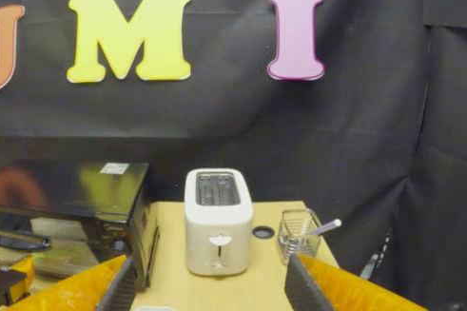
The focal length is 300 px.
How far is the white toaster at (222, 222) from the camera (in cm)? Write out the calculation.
Actual size ≈ 11.4 cm
Opposite edges: (185, 222), (251, 222)
Apparent size = 251 - 185 = 66 px
Depth = focal length * actual size / apparent size = 300 * 11.4 / 66 = 51.8 cm
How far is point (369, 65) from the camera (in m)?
0.760
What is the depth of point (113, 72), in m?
0.802
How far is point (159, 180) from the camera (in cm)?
88.0
